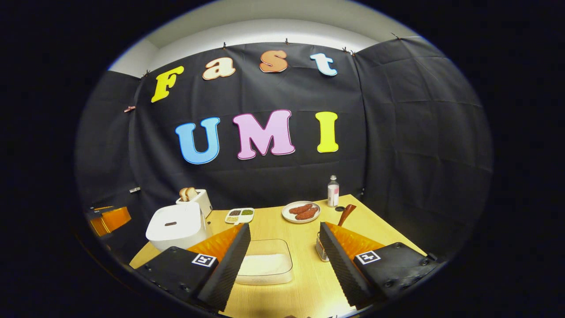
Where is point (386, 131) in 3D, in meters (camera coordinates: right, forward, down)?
(0.749, 0.810, -0.256)

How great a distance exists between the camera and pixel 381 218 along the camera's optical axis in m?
0.489

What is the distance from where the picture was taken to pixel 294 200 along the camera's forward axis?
0.936 m

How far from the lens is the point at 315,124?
0.891 metres

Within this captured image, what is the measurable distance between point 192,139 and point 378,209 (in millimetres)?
1452

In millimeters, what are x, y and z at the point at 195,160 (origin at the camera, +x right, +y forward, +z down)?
(-557, 777, -10)

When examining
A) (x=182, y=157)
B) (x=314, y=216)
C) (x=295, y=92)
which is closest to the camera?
(x=314, y=216)

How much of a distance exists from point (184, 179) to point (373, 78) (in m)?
1.672

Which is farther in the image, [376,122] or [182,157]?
[376,122]

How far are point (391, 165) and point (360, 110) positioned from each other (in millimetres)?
539

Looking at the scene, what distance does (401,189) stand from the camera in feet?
2.313

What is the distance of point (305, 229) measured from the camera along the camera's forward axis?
555 mm

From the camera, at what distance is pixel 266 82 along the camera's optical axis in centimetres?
79.9

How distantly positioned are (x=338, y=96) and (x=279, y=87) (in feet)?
1.457

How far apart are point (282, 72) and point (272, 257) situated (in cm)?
116.6

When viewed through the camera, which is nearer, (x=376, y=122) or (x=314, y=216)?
(x=314, y=216)

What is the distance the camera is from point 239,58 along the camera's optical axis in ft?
2.341

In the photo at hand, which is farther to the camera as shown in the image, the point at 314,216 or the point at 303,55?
the point at 303,55

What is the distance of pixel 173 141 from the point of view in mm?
701

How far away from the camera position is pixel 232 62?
715 mm

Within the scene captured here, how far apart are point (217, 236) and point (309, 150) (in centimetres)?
85.2

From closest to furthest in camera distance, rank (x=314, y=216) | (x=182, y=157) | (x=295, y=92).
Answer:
(x=314, y=216), (x=182, y=157), (x=295, y=92)

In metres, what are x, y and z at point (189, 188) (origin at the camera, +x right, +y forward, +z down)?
(-0.519, 0.650, 0.166)
